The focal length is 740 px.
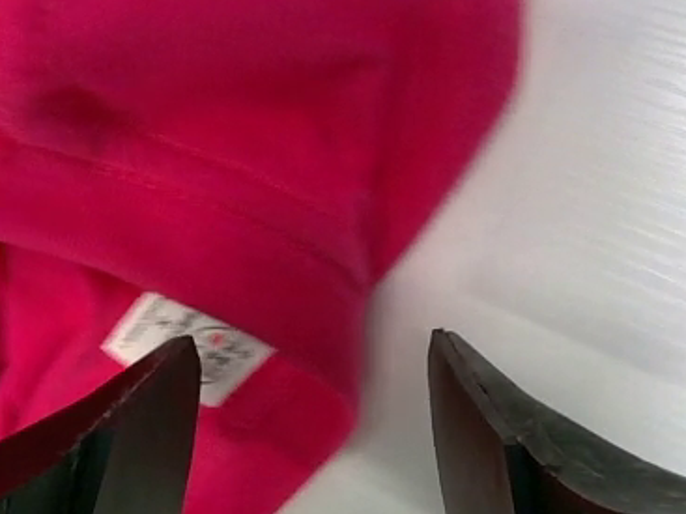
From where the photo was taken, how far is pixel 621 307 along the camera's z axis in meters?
0.150

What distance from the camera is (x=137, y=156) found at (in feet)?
0.514

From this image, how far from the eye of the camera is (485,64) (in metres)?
0.159

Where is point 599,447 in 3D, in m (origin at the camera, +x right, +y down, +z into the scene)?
(0.031, 0.023, 0.088)

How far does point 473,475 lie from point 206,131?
9.5cm

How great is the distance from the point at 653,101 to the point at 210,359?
4.37 inches

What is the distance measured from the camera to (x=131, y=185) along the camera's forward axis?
0.510 feet

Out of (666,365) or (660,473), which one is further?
(666,365)

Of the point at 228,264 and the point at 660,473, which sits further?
the point at 228,264

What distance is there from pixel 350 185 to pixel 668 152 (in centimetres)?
6.6

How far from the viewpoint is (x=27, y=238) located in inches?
5.99

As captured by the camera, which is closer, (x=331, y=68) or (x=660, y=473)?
(x=660, y=473)

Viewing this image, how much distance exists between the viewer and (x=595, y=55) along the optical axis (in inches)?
6.04

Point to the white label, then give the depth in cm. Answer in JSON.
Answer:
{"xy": [227, 356], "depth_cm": 17.2}

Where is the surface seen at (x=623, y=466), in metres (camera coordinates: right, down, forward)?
(0.031, 0.023, 0.081)

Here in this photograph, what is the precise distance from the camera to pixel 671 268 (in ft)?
0.480

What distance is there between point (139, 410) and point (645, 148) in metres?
0.109

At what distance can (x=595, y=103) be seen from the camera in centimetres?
15.3
